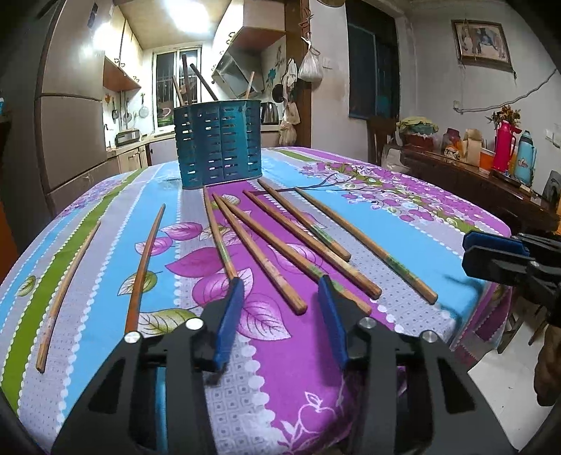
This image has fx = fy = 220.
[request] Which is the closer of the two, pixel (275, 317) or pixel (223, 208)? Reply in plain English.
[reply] Pixel (275, 317) is closer to the camera.
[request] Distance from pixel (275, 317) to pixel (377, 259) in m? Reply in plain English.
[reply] Around 0.093 m.
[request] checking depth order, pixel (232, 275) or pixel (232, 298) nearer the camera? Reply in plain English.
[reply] That's pixel (232, 298).
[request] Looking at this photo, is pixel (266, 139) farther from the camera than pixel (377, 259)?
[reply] yes
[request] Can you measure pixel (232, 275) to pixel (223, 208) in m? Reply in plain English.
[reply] Best guess: 0.125 m.
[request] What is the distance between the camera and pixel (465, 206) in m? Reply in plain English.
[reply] Around 0.261 m.
